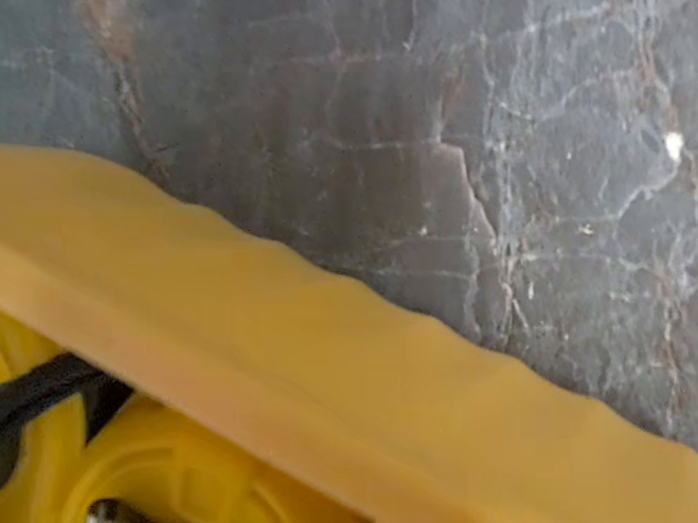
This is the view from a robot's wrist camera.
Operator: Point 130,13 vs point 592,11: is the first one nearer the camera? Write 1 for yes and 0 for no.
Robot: 0
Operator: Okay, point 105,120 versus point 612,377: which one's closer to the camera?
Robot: point 612,377
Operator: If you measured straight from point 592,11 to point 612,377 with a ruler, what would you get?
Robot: 5.7cm
